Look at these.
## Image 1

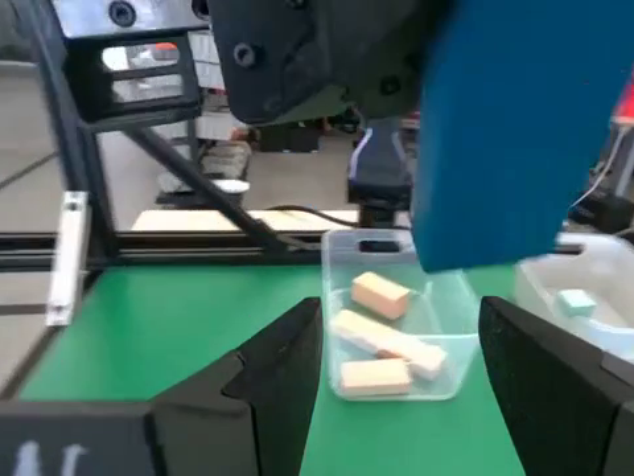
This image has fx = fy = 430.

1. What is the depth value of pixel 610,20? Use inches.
Roughly 3 inches.
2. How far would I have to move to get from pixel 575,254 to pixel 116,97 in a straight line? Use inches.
It comes to 21 inches.
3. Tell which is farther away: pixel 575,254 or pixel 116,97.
Looks like pixel 575,254.
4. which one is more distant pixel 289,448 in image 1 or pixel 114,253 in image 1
Pixel 114,253 in image 1 is deeper.
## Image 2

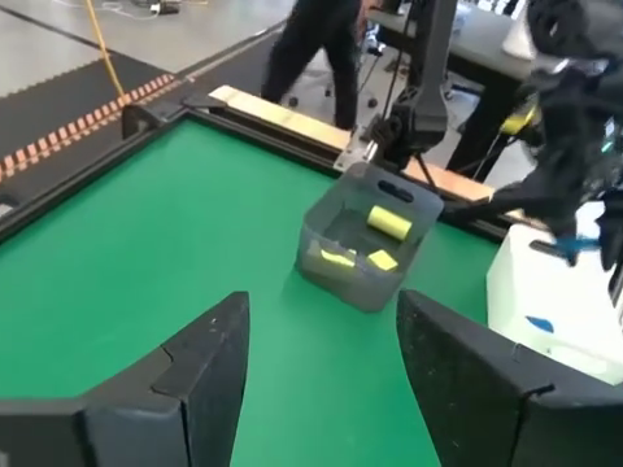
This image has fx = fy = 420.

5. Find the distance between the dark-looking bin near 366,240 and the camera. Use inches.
About 24 inches.
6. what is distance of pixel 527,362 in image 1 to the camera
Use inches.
Somewhere near 3 inches.
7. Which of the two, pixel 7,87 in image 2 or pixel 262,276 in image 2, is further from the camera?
Pixel 7,87 in image 2 is further away.
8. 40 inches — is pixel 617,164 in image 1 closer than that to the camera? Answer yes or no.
No.
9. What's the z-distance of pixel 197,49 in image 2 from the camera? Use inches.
121 inches from the camera.
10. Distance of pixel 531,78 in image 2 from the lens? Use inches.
Approximately 18 inches.
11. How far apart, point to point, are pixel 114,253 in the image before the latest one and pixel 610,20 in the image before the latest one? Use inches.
Close to 23 inches.
